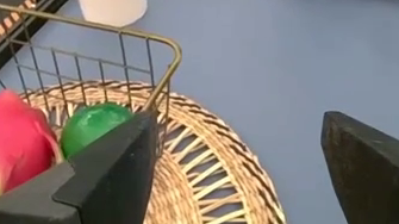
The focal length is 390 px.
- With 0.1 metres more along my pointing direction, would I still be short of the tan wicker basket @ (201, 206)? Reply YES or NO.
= YES
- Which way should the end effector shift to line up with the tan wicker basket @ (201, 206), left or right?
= left
